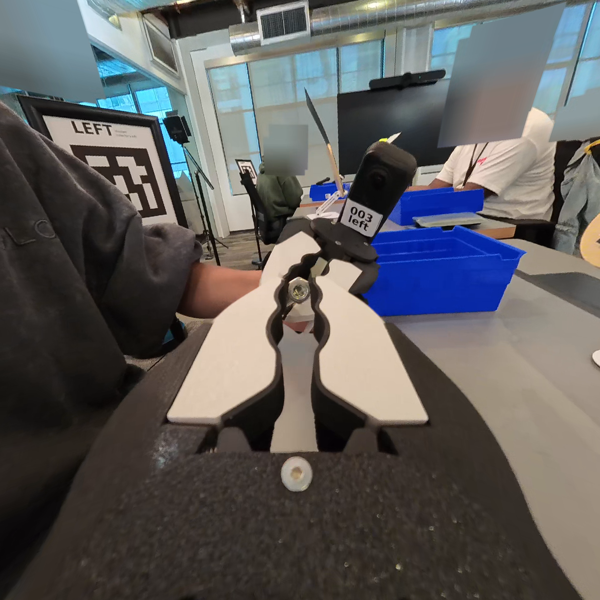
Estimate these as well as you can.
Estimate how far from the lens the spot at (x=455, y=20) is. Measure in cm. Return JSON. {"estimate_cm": 368.3}
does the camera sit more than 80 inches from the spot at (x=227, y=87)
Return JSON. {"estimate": true}
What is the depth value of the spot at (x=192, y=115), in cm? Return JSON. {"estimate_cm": 421.9}
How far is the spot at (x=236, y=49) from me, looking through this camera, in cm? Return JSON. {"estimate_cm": 353.7}
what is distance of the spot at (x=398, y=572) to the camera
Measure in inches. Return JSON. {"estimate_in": 1.5}
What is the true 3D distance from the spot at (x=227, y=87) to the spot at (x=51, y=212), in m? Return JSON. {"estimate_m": 5.409}
